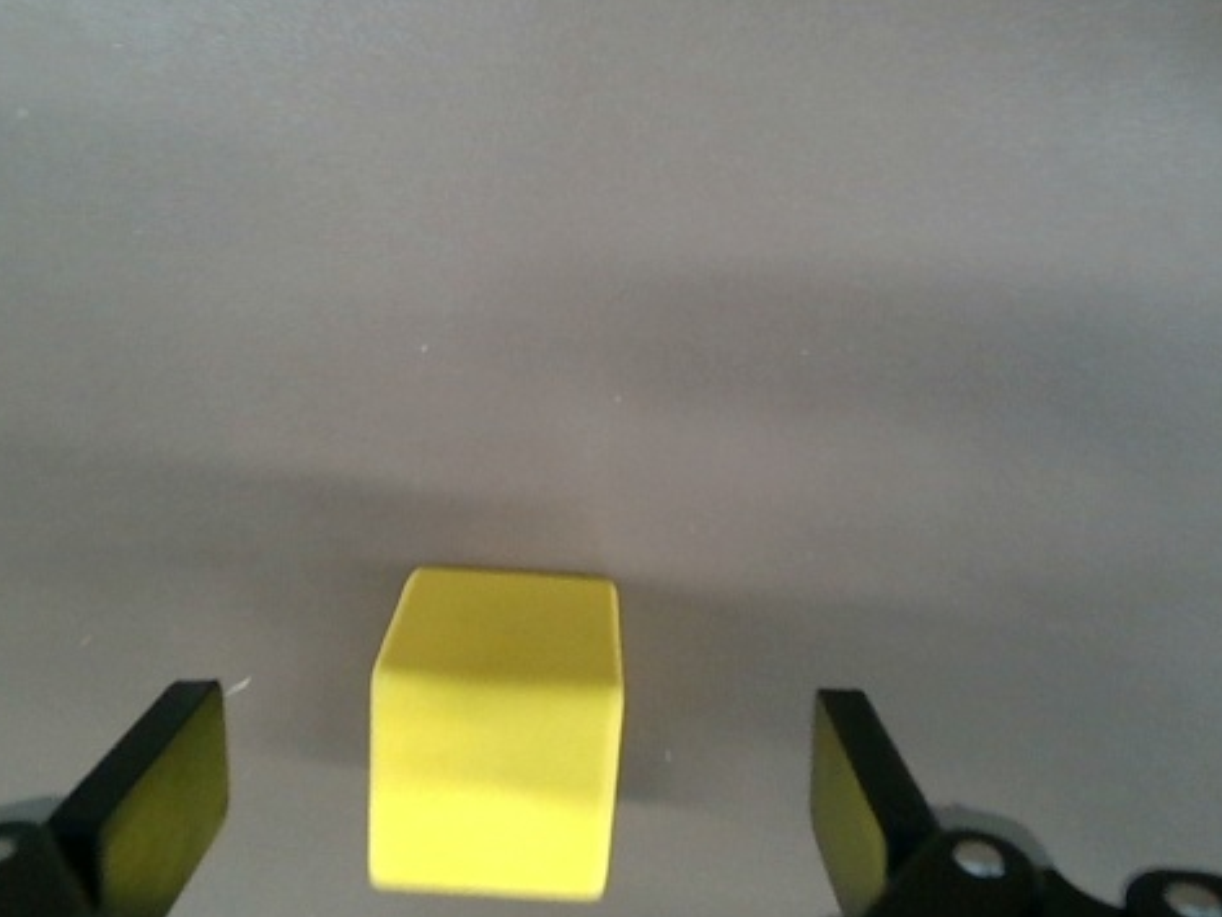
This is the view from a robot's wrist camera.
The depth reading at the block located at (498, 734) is 20 cm.
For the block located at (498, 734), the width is 5 cm.
